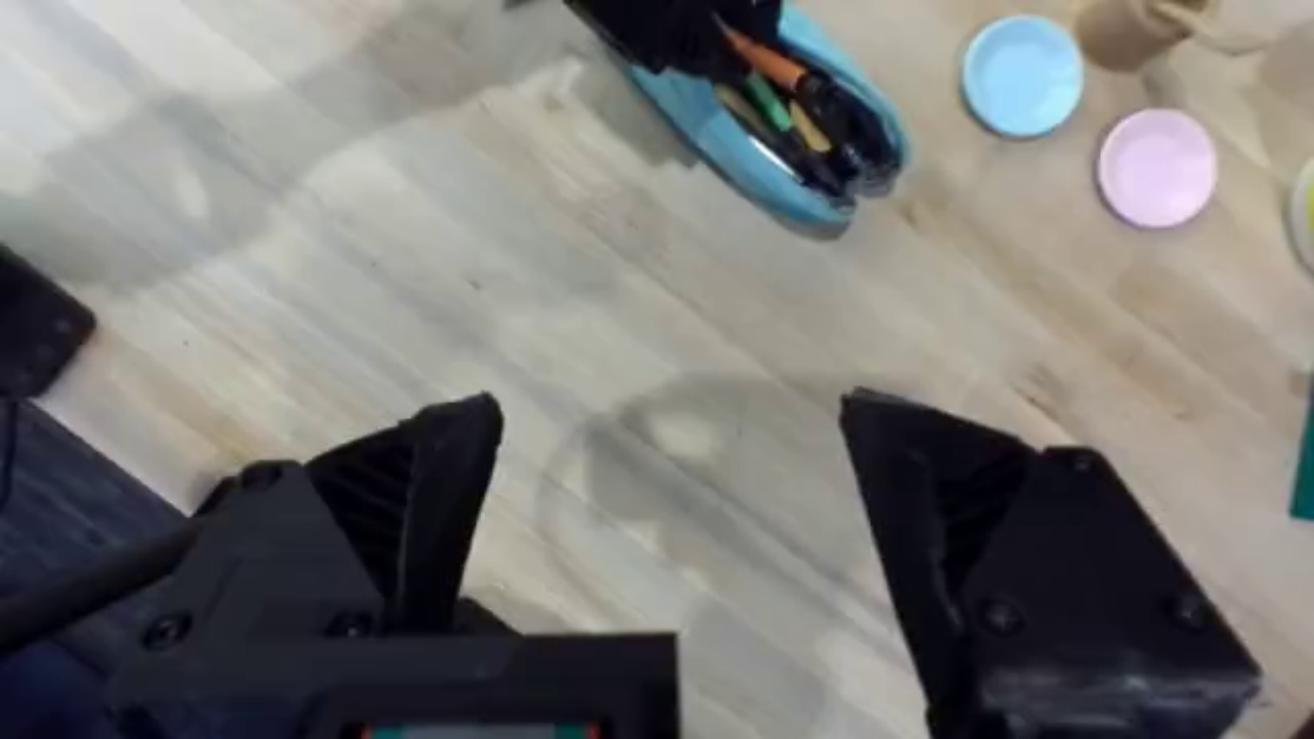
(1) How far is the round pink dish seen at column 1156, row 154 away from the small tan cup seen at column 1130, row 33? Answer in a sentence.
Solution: Measured point to point, the round pink dish seen at column 1156, row 154 and the small tan cup seen at column 1130, row 33 are 0.09 metres apart.
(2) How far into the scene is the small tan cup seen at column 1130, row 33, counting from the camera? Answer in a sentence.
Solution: The z-distance from the camera to the small tan cup seen at column 1130, row 33 is 0.47 metres.
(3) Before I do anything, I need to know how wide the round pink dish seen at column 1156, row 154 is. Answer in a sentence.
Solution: The round pink dish seen at column 1156, row 154 measures 0.08 metres across.
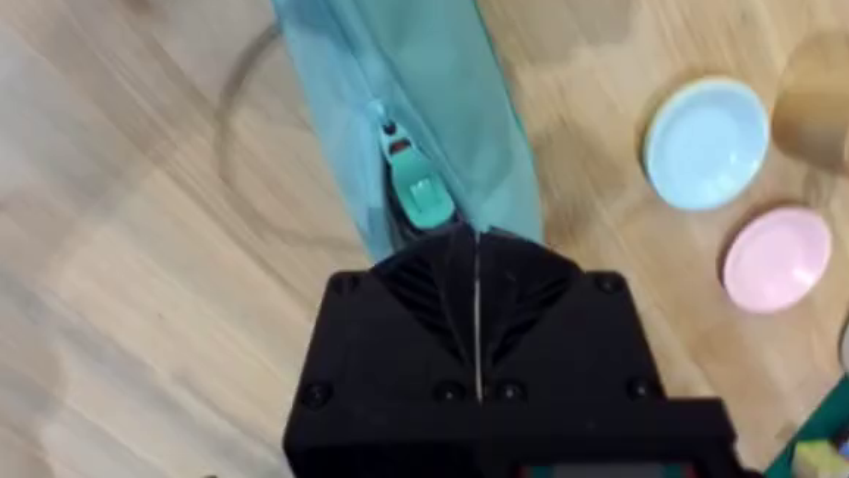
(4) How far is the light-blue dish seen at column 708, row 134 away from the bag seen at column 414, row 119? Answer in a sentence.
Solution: Measured point to point, the light-blue dish seen at column 708, row 134 and the bag seen at column 414, row 119 are 0.20 metres apart.
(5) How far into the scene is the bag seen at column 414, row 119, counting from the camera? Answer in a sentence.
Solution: The z-distance from the camera to the bag seen at column 414, row 119 is 0.21 metres.
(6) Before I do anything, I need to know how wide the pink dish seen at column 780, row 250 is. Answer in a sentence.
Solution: The pink dish seen at column 780, row 250 measures 0.08 metres across.
